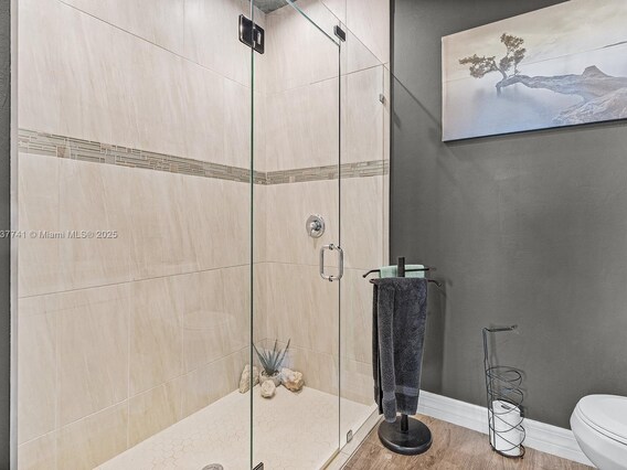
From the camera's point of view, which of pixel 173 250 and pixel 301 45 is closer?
pixel 301 45

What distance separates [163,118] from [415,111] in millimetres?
1420

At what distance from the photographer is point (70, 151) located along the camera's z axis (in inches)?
55.5

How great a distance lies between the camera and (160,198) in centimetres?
174

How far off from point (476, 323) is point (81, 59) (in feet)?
7.43

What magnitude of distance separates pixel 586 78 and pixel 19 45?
2331 millimetres

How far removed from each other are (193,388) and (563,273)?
1.99 metres

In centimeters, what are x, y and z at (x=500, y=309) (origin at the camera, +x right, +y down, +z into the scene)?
(102, 41, 182)

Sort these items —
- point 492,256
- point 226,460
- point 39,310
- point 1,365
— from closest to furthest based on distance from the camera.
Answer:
point 1,365, point 39,310, point 226,460, point 492,256

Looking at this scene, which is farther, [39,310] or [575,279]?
[575,279]

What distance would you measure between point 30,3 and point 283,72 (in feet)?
2.96

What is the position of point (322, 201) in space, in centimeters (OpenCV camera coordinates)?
(5, -16, 164)

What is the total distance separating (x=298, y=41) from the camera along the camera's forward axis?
1.49m

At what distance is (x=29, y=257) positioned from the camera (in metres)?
1.25

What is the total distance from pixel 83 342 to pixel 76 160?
2.47ft

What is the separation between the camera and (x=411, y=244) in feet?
6.88

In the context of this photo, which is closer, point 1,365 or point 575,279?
point 1,365

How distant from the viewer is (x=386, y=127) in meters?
2.14

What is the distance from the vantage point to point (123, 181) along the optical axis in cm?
160

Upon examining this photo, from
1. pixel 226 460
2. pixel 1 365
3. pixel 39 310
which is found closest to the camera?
pixel 1 365

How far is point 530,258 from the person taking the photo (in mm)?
1742

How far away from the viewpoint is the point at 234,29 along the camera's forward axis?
5.44 feet

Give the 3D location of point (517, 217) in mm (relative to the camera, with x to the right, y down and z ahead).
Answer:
(1088, -92, 1772)
